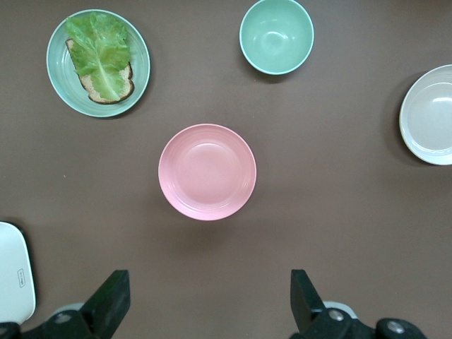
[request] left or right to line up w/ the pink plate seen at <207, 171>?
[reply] For the pink plate seen at <207, 171>, it's left.
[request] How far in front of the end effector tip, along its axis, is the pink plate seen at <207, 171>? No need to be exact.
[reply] The pink plate seen at <207, 171> is 16 inches ahead.
